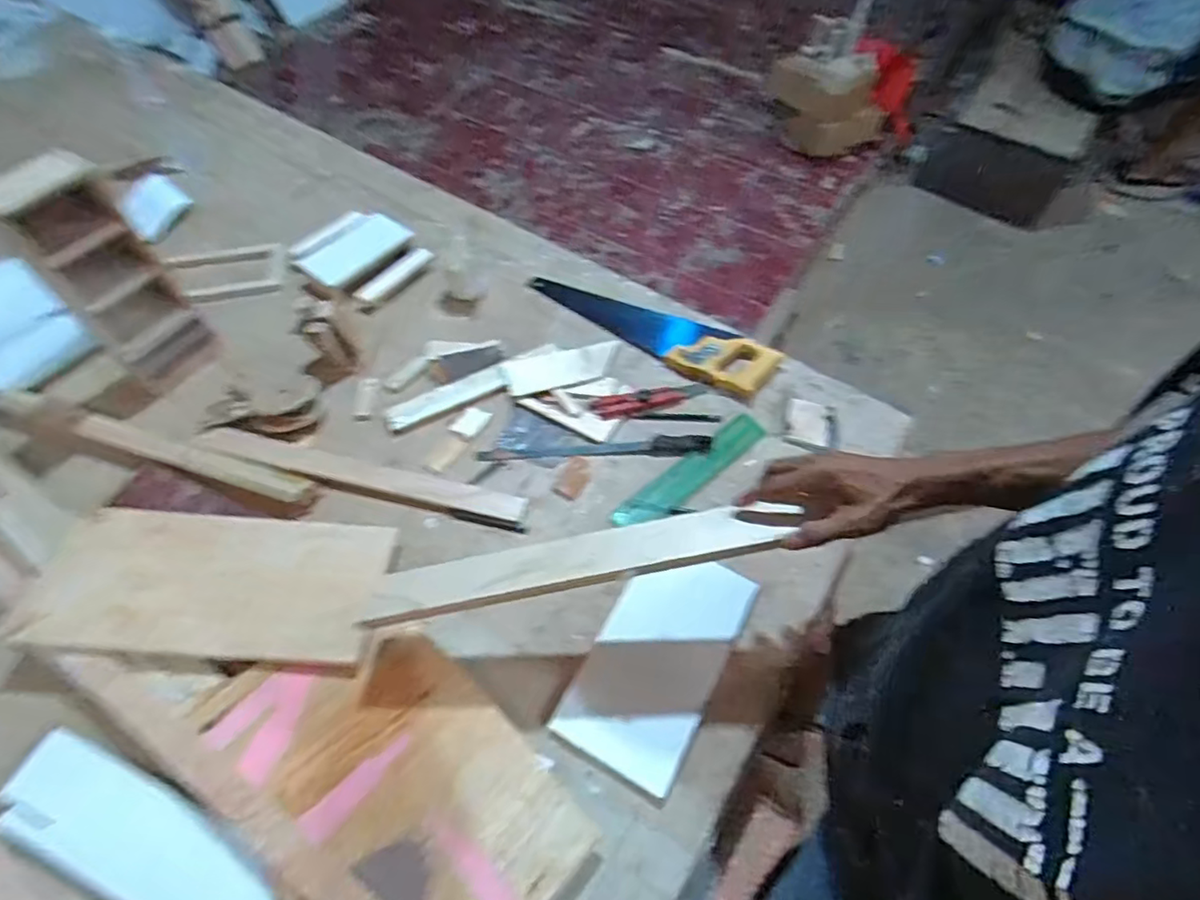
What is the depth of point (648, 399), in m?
0.831
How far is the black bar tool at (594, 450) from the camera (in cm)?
80.7
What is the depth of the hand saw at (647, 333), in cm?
90.9
